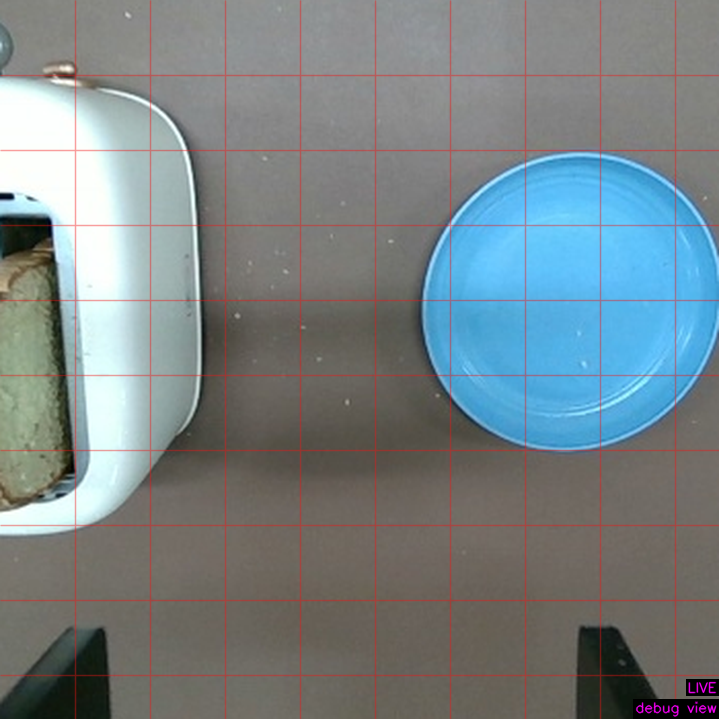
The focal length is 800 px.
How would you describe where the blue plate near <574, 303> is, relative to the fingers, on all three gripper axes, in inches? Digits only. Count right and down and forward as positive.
(5, -2, 15)

